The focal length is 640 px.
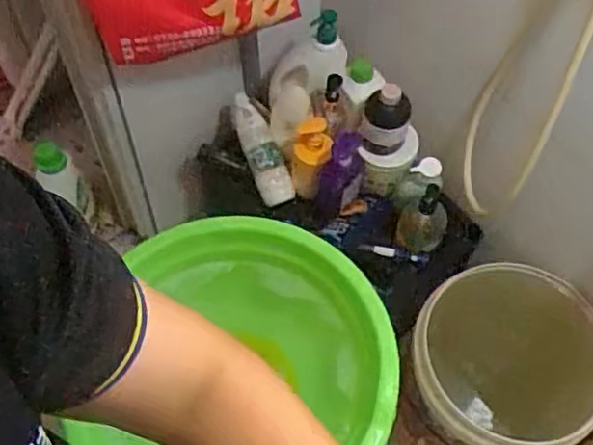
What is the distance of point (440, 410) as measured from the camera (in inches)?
42.77

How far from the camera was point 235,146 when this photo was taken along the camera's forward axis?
4.247ft

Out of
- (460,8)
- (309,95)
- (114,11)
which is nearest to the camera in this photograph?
(114,11)

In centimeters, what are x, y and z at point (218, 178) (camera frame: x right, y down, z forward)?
(-16.3, -9.2, 133.2)

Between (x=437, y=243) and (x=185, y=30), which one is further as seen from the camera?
(x=437, y=243)

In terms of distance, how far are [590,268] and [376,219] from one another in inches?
14.93

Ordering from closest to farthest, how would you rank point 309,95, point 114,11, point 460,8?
point 114,11, point 460,8, point 309,95

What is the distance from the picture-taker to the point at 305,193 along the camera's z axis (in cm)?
123.3

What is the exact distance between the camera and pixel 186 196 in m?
1.369

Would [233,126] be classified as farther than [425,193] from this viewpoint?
Yes

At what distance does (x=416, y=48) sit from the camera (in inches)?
50.68

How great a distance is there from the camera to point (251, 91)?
133.9cm

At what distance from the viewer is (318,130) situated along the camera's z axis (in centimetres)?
116.9

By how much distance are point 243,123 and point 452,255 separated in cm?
48.3

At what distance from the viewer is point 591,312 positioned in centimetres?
110.5

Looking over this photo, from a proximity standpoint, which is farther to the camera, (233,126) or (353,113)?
(233,126)

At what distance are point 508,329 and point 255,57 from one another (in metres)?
0.739

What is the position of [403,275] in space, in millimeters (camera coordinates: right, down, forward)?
(202, 101, 1205)

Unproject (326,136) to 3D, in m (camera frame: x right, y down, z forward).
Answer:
(0.055, -0.159, 1.173)

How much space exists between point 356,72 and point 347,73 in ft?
0.055

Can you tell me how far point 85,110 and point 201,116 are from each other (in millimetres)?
249

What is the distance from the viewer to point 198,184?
135.6 centimetres

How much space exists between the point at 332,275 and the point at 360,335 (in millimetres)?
88
